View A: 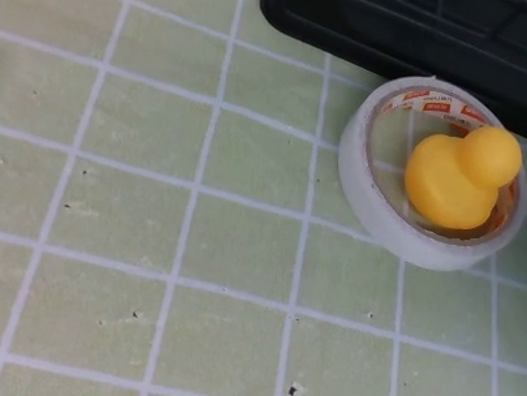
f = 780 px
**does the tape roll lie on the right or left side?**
right

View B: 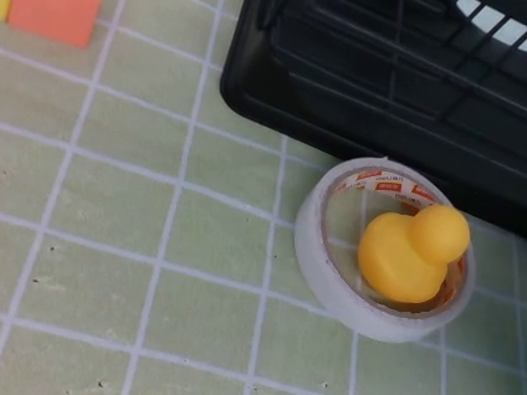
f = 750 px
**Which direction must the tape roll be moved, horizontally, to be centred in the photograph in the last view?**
left

